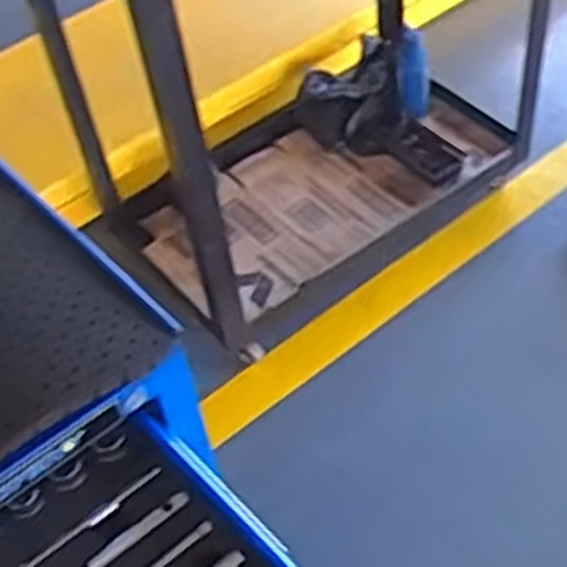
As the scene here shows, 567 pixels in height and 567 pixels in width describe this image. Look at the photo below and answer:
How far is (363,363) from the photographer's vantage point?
1.932 metres

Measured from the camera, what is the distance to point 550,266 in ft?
6.750

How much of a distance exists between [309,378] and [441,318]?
1.054ft

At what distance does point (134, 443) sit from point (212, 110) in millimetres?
1681

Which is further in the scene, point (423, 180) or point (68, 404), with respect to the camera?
point (423, 180)

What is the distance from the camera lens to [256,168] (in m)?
2.293

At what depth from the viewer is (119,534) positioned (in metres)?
0.691

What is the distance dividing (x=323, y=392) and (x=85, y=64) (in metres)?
0.909

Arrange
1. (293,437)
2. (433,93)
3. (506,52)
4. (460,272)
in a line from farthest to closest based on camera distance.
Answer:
1. (506,52)
2. (433,93)
3. (460,272)
4. (293,437)

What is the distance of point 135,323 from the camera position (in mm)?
703

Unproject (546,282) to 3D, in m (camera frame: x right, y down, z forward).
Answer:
(0.564, -0.002, 2.025)

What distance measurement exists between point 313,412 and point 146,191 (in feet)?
2.288

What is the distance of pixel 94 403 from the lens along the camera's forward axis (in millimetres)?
660

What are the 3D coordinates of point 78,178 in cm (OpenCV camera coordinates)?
(-45.6, -23.2, 220.3)

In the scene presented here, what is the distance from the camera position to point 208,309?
5.983 ft

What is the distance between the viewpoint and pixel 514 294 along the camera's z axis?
201.5cm

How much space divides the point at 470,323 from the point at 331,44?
889 mm

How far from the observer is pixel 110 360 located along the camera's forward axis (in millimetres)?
674

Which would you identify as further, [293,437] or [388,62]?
[388,62]

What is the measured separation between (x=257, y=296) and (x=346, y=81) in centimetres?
72.0

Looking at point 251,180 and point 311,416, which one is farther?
point 251,180

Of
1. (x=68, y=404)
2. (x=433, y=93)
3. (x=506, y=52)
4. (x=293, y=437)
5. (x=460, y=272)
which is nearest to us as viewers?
(x=68, y=404)

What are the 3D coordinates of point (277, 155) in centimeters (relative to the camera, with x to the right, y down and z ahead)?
(-1.2, -29.8, 229.1)
